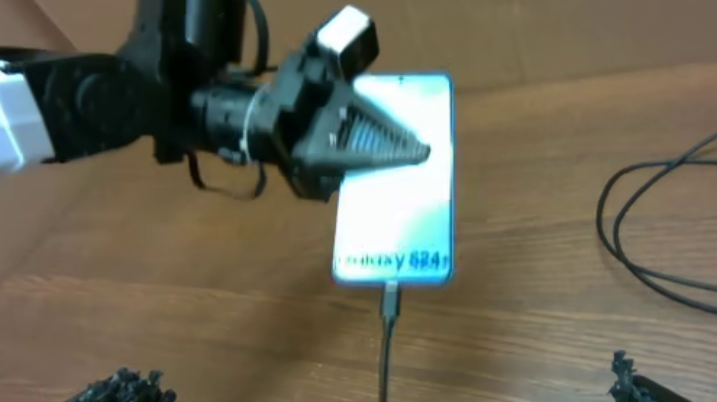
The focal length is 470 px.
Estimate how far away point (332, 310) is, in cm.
54.0
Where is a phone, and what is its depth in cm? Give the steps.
Location: (396, 216)
Edge pixels: (344, 178), (452, 179)
Apparent size = √((452 − 344)² + (179 − 178)²) = 108 px
True size ≈ 6.7 cm
Depth = focal length × true size / apparent size = 470 × 6.7 / 108 = 29.2 cm
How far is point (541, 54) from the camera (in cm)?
64.8
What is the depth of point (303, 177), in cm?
32.2
